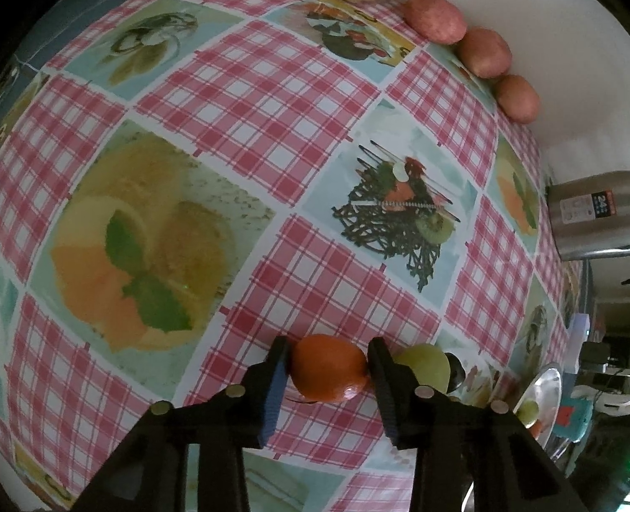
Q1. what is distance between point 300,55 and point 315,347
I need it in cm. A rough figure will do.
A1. It's about 19 centimetres.

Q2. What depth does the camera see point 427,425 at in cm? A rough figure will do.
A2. About 6 centimetres from the camera.

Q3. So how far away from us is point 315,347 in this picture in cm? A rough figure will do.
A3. The camera is 11 centimetres from point 315,347.

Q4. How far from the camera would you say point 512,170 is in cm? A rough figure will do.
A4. Roughly 22 centimetres.

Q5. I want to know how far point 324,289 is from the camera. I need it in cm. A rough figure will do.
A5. It's 14 centimetres away.

